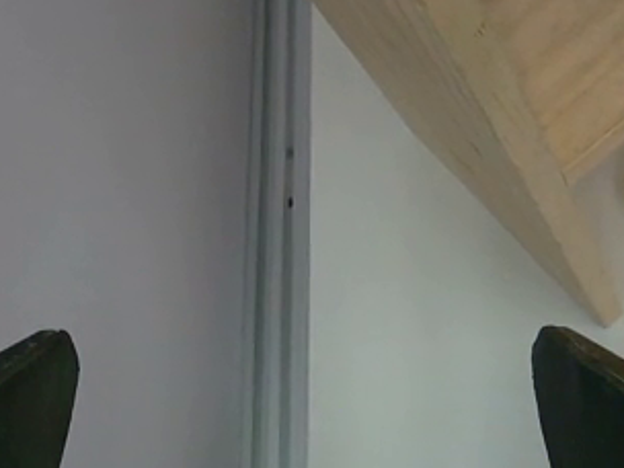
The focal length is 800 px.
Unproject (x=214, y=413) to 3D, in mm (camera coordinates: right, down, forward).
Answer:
(-72, 133, 592)

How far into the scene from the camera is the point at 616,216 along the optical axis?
1.644 ft

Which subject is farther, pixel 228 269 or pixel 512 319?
pixel 228 269

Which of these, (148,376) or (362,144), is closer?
(148,376)

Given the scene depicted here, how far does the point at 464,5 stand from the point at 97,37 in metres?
0.384

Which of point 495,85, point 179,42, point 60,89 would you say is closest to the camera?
point 495,85

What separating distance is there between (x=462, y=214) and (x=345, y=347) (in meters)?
0.121

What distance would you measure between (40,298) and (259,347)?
203mm

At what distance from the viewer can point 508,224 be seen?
1.589 ft

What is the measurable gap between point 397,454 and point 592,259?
0.646ft

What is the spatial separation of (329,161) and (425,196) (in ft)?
0.281

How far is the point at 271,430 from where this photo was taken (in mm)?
582

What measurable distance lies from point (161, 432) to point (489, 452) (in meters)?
0.215

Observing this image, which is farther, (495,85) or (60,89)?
(60,89)

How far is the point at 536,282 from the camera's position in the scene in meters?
0.509

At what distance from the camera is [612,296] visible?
17.71 inches

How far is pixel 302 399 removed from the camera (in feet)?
1.894

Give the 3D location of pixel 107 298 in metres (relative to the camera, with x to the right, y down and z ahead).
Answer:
(-0.130, 0.041, 0.507)

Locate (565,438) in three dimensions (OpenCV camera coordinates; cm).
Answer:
(4.2, 3.4, 13.2)

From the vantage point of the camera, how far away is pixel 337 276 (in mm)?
575

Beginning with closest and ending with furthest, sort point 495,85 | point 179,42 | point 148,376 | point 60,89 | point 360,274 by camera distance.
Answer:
point 495,85, point 60,89, point 148,376, point 360,274, point 179,42

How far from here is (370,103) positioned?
0.612 metres

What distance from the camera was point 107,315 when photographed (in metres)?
0.505
